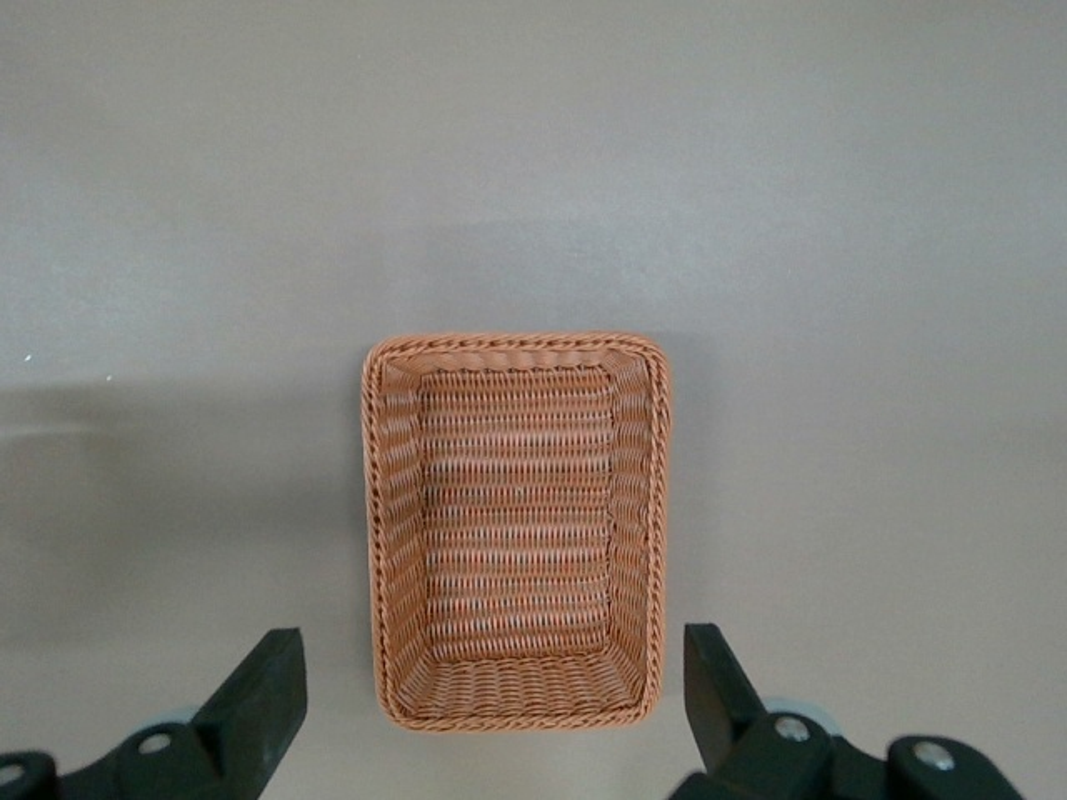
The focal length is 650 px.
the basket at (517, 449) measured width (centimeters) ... 23.8
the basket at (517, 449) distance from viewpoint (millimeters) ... 562
